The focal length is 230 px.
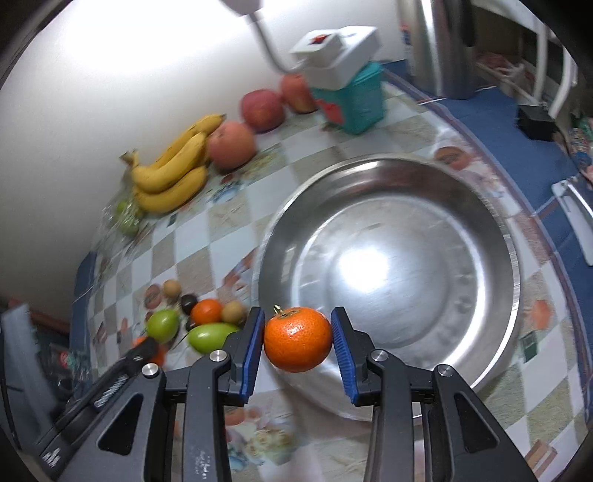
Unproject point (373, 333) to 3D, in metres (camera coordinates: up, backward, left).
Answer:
(-0.065, -0.174, -0.066)

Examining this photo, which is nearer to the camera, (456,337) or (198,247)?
(456,337)

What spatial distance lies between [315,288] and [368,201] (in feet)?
0.332

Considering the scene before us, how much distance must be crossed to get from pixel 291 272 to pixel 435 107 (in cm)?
31.2

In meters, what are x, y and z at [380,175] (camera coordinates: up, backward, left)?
(0.078, -0.204, -0.085)

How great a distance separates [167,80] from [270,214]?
0.338 meters

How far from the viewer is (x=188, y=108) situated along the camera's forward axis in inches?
12.99

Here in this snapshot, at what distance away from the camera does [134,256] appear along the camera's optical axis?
0.352 m

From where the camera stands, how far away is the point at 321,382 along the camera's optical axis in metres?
0.162

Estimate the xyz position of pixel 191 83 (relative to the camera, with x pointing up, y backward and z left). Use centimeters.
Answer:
(31.1, -29.3, 18.9)

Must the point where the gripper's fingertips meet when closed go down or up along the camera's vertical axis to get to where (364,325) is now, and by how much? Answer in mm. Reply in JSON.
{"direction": "down", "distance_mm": 23}

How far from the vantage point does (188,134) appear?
1.019 feet

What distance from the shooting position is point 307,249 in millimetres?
223

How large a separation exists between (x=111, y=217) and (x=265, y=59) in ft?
1.655

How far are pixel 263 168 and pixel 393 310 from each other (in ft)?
0.789

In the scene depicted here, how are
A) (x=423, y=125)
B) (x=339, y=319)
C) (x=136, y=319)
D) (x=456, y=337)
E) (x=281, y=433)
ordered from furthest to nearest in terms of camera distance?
(x=136, y=319), (x=423, y=125), (x=281, y=433), (x=456, y=337), (x=339, y=319)

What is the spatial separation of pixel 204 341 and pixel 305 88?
352 millimetres

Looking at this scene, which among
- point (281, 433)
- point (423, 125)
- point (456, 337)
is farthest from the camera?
point (423, 125)

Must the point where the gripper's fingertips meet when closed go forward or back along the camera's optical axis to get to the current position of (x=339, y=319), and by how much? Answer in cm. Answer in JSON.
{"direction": "back", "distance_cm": 2.6}

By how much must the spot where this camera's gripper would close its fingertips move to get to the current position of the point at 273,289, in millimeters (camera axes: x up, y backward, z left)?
(6, -75, 21)

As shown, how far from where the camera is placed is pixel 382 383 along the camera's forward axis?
0.061 m

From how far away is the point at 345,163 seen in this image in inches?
8.12

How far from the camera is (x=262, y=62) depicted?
0.295m

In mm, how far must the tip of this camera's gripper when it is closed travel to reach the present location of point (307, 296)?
78

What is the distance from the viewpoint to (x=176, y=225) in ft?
1.064

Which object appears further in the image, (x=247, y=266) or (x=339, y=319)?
(x=247, y=266)

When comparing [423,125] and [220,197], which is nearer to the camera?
[423,125]
